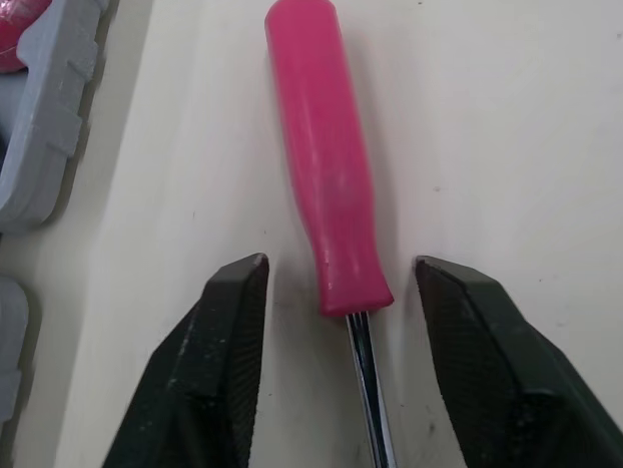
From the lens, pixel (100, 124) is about 12.7 cm away.
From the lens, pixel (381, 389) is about 9.4 cm away.
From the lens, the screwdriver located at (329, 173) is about 9.5 cm away.
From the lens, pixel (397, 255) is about 10.6 cm away.
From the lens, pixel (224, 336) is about 6.7 cm away.
